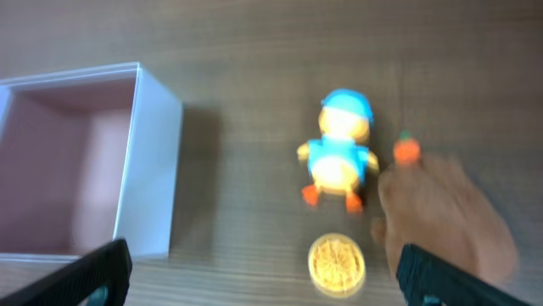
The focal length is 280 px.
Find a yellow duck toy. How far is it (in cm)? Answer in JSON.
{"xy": [338, 158], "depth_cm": 25.9}
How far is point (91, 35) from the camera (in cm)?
44.2
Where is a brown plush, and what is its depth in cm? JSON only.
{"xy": [442, 217], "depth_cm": 20.0}
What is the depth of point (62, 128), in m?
0.379
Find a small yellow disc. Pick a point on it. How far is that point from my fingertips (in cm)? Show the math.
Where the fingertips would meet: pixel (268, 253), depth ≈ 9.5 cm
Small yellow disc: pixel (336, 257), depth ≈ 25.6 cm
Forward = object depth − fingertip depth = 25.6 − 9.5 = 16.1 cm
Right of the fingertips ≈ 6.3 cm
Down from the fingertips ≈ 6.4 cm
Straight-line distance = √(forward² + right² + down²) = √(16.1² + 6.3² + 6.4²) = 18.4 cm
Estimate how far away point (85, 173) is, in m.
0.365
